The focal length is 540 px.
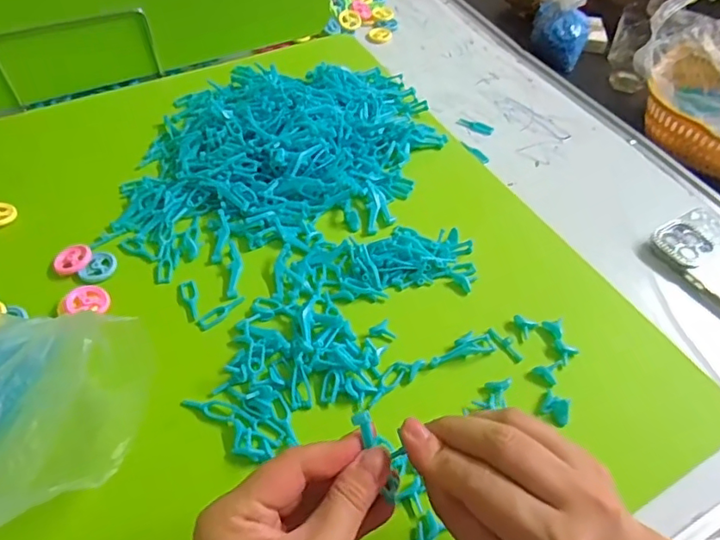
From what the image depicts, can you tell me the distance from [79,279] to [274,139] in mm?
201

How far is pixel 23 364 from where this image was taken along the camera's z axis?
0.341 metres

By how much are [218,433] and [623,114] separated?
75.0 cm

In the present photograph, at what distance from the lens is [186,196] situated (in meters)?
0.477

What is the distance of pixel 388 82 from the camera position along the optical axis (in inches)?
23.52

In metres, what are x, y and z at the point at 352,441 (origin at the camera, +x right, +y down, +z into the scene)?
(-0.003, 0.084, 0.268)

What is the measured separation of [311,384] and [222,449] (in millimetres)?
71

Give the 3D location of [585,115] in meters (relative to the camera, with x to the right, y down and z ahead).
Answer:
(0.247, -0.169, 0.580)

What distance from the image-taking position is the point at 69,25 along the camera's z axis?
0.526 metres

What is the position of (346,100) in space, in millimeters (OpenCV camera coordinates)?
(-13, -174, 551)

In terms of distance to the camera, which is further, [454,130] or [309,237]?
[454,130]

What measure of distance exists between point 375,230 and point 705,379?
0.277 meters

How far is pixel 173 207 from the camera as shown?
47.2 centimetres

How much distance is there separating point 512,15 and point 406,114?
51.9 centimetres

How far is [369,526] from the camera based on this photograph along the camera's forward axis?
0.269 m

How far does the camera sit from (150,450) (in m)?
0.356

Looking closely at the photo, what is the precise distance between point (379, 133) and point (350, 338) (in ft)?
0.731

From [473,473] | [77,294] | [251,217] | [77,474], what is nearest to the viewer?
[473,473]

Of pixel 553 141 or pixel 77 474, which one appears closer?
pixel 77 474

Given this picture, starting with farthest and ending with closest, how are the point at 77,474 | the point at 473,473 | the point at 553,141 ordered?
the point at 553,141 > the point at 77,474 > the point at 473,473

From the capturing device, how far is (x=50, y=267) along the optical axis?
1.442ft

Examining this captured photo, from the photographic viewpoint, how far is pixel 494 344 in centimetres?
40.4

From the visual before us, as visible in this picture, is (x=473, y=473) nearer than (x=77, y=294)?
Yes
